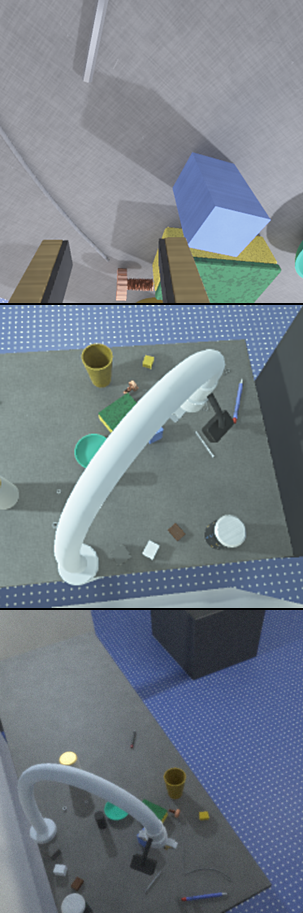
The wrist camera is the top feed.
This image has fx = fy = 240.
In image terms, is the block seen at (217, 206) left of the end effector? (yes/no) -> no
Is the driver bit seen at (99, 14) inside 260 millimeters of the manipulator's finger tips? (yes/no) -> yes
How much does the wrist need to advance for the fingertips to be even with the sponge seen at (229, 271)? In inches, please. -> 2.8 inches
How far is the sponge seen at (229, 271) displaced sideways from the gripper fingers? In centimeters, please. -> 9.0 centimeters right
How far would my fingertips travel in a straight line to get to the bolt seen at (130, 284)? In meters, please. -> 0.174 meters
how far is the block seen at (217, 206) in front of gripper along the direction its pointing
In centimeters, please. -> 3.5 centimeters
